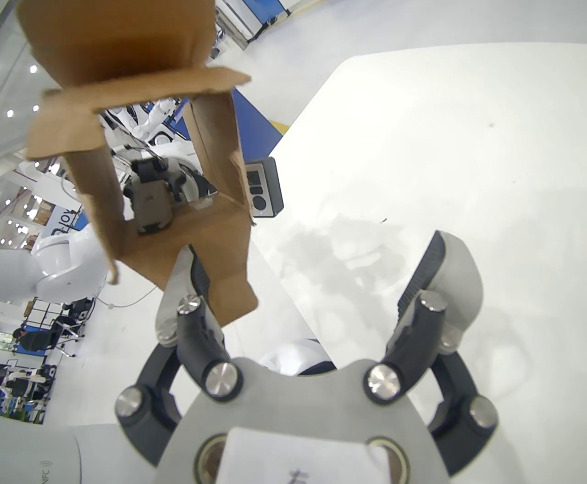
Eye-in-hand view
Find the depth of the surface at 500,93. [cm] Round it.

33 centimeters.

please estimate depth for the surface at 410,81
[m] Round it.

0.46 meters.

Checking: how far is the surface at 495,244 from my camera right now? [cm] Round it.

26 centimeters.

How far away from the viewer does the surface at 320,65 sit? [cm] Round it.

229 centimeters.

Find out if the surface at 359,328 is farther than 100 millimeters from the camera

Yes.

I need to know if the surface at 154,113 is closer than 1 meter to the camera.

No.

